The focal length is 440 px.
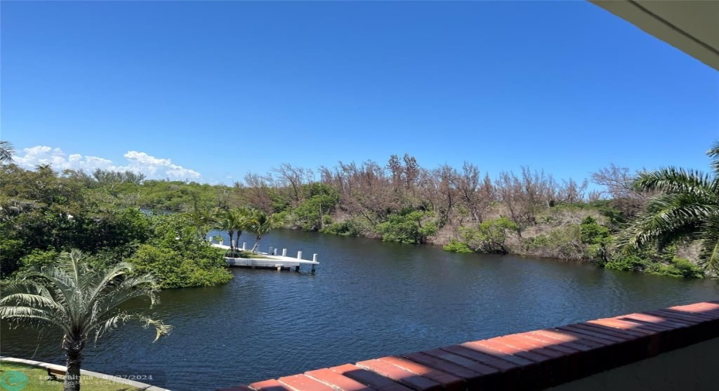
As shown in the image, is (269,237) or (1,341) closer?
(1,341)

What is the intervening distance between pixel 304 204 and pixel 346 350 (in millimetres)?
36566

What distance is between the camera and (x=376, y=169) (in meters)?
52.9

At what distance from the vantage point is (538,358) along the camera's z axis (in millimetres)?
1496

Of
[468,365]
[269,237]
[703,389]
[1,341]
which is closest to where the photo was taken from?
[468,365]

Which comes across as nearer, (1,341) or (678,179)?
(678,179)

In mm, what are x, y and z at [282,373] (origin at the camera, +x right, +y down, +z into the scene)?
(-1745, 4035, 10062)

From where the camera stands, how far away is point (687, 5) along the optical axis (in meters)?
1.57

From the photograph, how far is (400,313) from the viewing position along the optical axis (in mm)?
15438

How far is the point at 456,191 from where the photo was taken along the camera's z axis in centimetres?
4188

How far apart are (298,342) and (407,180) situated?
40243mm

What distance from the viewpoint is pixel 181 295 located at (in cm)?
1683

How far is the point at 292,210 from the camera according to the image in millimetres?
49156

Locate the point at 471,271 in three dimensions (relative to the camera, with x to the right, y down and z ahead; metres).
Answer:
(6.20, 4.21, 24.62)

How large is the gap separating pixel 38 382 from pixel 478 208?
116 feet

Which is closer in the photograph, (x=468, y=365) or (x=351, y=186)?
(x=468, y=365)

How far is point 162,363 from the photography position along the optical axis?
34.3 ft

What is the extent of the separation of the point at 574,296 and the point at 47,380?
18.7 metres

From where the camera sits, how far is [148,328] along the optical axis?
496 inches

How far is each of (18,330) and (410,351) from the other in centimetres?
1112

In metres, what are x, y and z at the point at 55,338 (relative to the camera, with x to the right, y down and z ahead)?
(-8.38, 3.94, 12.22)

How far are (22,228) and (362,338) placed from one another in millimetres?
13879

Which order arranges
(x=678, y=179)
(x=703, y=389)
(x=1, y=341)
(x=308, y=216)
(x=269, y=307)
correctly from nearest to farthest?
(x=703, y=389), (x=678, y=179), (x=1, y=341), (x=269, y=307), (x=308, y=216)
